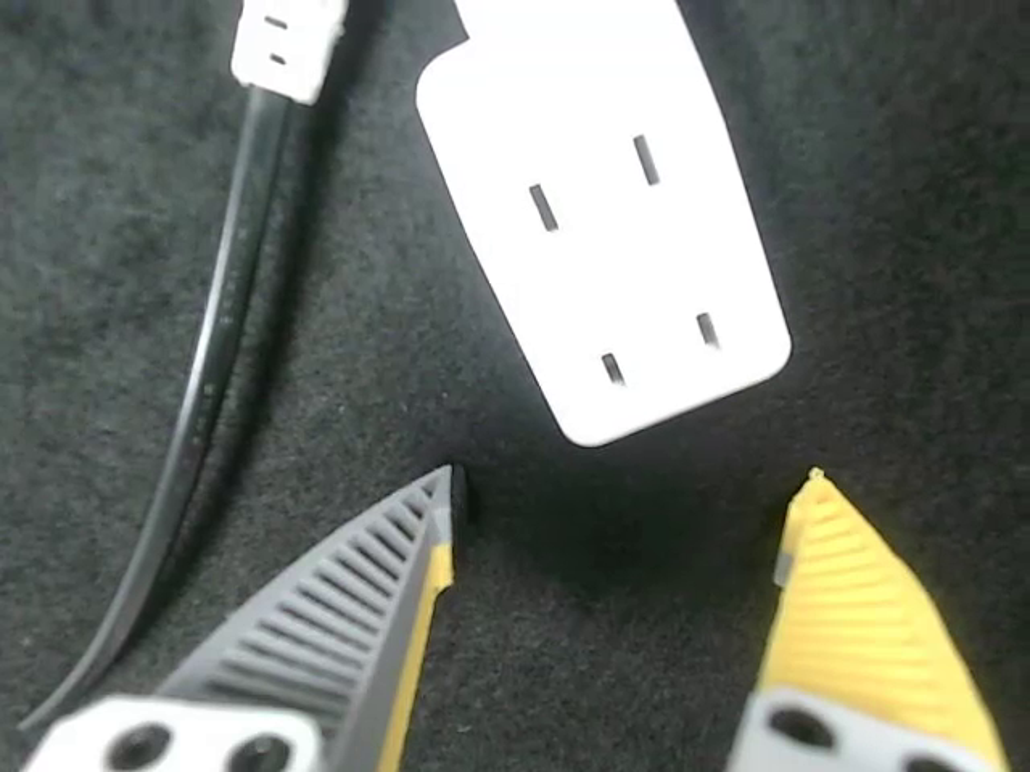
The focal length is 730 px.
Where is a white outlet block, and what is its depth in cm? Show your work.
Location: (604, 209)
Edge pixels: (471, 245), (731, 144)
Apparent size = √((731 - 471)² + (245 - 144)²) = 279 px
Physical size ≈ 3.0 cm
Distance = focal length · physical size / apparent size = 730 · 3.0 / 279 = 7.8 cm
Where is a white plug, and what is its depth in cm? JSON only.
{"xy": [287, 36], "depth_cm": 8.2}
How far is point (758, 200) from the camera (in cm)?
10.0
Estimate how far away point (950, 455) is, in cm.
11.5
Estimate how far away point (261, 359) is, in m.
0.108
